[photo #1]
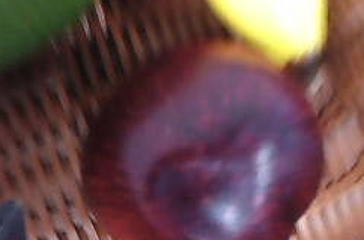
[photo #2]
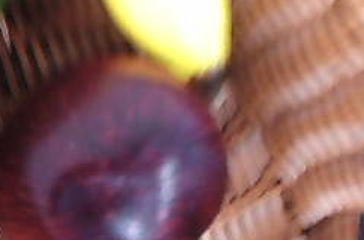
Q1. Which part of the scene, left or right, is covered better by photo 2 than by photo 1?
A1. right

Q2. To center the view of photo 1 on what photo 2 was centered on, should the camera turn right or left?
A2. right

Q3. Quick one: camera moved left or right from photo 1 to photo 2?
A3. right

